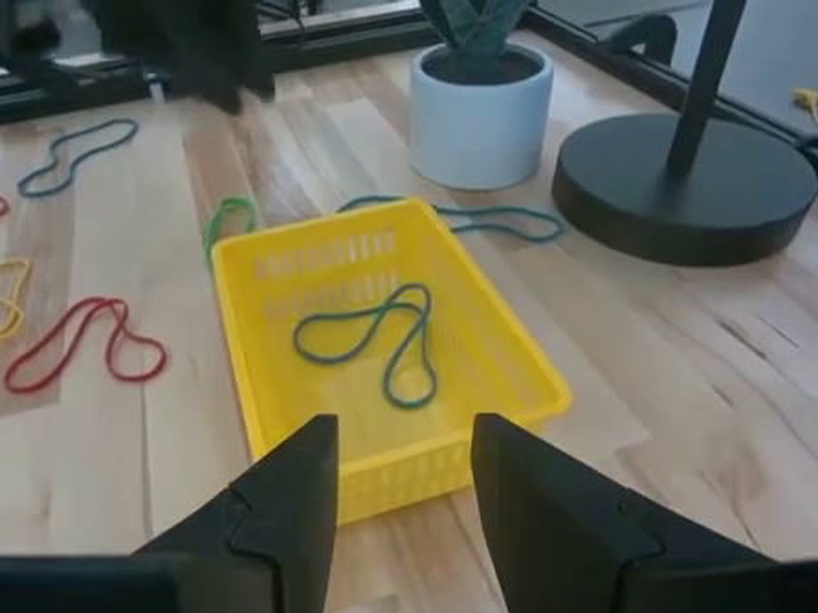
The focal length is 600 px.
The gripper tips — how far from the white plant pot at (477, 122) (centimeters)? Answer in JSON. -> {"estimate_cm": 33.5}
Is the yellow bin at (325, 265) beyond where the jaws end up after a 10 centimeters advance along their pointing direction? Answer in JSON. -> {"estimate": true}
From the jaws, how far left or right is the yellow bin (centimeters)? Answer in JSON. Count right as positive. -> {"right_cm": -2.5}
